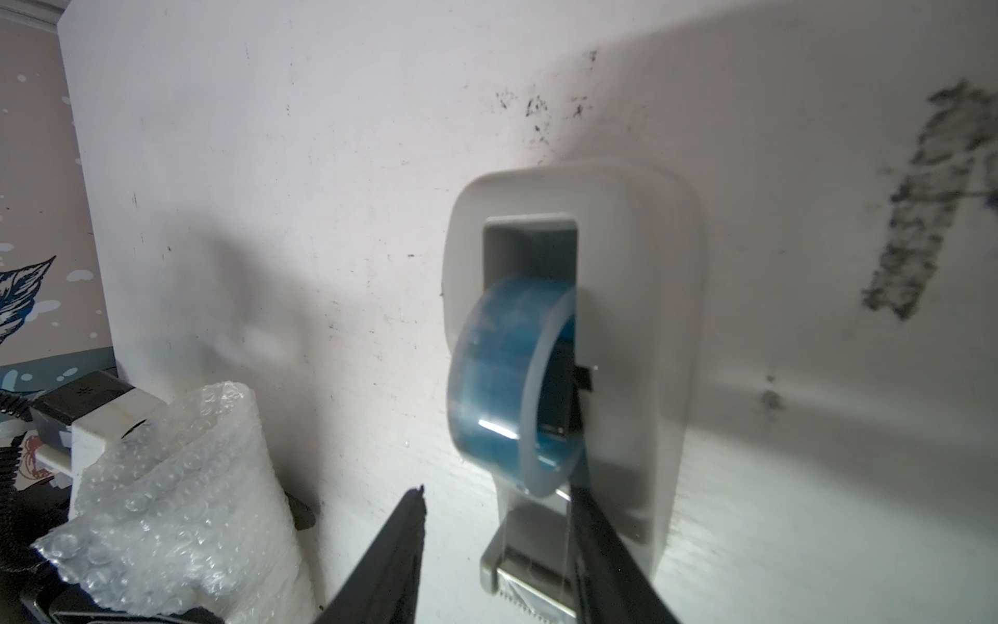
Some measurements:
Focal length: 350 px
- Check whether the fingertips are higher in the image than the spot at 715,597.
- Yes.
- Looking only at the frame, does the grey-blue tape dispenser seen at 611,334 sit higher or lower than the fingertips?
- The grey-blue tape dispenser seen at 611,334 is higher in the frame.
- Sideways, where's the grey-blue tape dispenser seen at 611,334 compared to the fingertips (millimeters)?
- Around 22 millimeters to the right.
